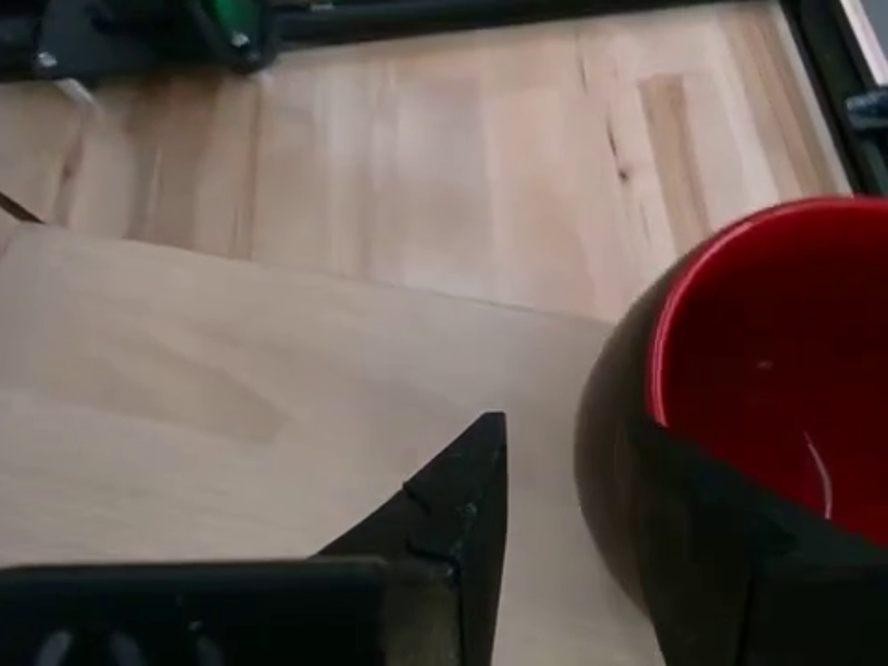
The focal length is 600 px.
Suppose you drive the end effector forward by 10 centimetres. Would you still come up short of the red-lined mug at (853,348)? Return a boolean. false
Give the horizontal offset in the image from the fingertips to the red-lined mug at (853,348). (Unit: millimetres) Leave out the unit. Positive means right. 74
